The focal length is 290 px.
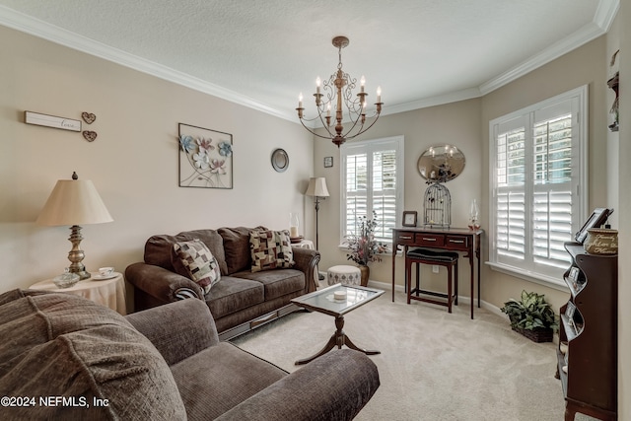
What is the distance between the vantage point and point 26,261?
226cm

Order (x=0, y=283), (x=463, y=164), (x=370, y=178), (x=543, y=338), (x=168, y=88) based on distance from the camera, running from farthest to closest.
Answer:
(x=370, y=178)
(x=463, y=164)
(x=168, y=88)
(x=543, y=338)
(x=0, y=283)

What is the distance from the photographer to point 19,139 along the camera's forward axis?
87.7 inches

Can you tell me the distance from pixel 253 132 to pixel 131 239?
6.70ft

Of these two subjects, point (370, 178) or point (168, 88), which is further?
point (370, 178)

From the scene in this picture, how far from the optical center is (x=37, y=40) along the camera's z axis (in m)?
2.30

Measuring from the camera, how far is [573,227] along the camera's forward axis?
98.1 inches

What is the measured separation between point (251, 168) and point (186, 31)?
1886mm

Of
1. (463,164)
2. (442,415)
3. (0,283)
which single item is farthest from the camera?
(463,164)

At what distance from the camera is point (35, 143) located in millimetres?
2303

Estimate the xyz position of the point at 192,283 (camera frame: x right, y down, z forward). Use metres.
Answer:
(-0.98, 0.58, 2.34)

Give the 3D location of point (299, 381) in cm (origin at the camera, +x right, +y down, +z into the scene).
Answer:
(-6, 60, 103)

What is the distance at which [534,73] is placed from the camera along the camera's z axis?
113 inches

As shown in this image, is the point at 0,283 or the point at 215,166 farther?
the point at 215,166

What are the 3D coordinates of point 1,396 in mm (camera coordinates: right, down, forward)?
(-631, 375, 591)

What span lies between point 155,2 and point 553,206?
360cm

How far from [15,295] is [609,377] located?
2706mm

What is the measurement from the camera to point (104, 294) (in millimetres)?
2168

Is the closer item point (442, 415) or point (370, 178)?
point (442, 415)

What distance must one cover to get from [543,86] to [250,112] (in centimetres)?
328

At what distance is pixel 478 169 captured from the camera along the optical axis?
3.58 m

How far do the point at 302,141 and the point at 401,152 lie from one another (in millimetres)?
1639

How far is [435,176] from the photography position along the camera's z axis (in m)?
3.85
